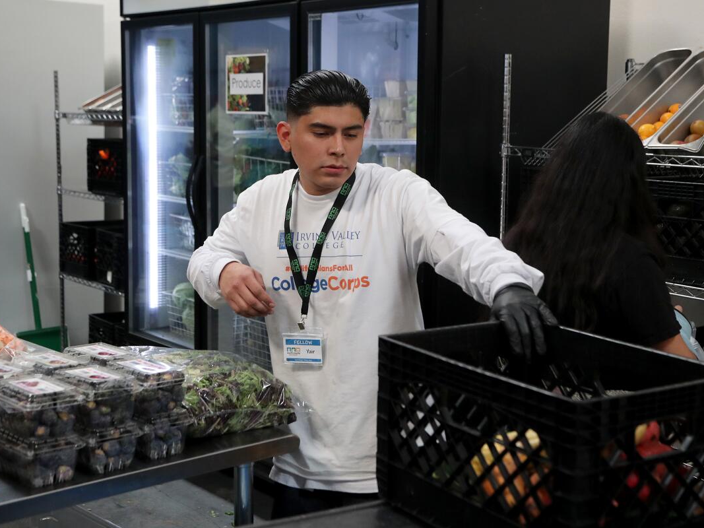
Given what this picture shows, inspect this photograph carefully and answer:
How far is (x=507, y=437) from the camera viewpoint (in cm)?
109

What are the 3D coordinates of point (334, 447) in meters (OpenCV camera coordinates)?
(-0.04, 0.47, 2.25)

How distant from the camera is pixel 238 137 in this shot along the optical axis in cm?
425

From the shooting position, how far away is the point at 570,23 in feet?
11.1

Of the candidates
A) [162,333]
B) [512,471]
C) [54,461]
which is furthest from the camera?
[162,333]

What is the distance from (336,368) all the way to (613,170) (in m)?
0.89

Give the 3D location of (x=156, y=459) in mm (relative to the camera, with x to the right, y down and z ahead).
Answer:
(-402, 402, 1793)

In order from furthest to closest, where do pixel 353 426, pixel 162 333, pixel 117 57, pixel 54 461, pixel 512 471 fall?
pixel 117 57 → pixel 162 333 → pixel 353 426 → pixel 54 461 → pixel 512 471

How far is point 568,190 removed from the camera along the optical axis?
2284mm

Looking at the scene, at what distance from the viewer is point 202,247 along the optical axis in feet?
8.07

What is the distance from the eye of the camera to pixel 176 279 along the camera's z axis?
490cm

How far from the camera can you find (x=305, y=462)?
2262mm

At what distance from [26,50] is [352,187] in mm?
4190

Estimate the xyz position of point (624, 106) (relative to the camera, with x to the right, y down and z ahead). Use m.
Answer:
(0.99, -0.57, 3.17)

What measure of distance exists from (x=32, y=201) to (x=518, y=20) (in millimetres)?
3937

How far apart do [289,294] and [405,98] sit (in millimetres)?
1535

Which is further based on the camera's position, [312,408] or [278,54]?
[278,54]

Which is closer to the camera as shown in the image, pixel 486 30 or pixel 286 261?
pixel 286 261

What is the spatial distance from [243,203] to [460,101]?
1.03m

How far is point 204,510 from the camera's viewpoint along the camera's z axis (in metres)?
3.89

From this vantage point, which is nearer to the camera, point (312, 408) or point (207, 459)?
point (207, 459)

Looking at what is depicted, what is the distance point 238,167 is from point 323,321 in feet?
7.02

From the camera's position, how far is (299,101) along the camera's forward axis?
2305mm
